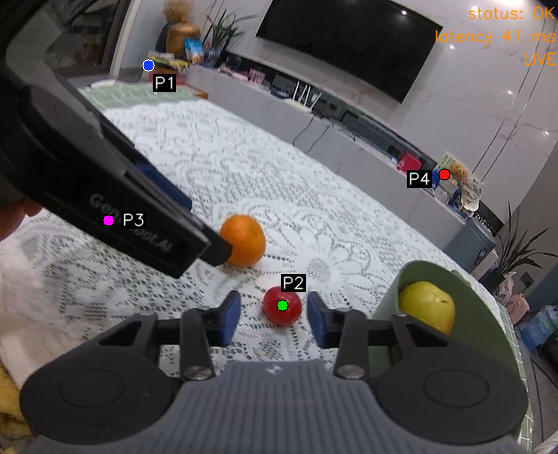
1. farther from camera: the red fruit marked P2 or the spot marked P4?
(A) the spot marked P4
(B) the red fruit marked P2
(A)
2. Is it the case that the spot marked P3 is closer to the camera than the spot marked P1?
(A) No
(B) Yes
(B)
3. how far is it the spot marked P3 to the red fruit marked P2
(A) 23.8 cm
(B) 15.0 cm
(B)
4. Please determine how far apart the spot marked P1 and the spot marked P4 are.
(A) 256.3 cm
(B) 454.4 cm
(A)
